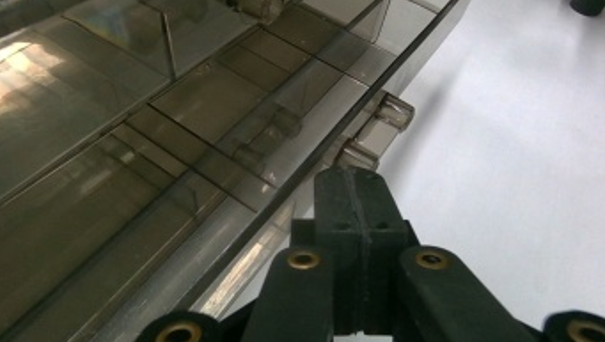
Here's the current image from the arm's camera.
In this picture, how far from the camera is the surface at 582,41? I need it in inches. 10.7 in, roughly.
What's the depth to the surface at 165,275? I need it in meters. About 0.117 m.
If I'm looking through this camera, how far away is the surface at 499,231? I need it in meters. Roughly 0.167 m.
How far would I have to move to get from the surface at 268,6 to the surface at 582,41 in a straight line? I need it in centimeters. Best guess: 28.4 cm.
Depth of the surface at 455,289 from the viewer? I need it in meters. Its depth is about 0.062 m.
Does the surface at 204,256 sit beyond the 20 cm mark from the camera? no
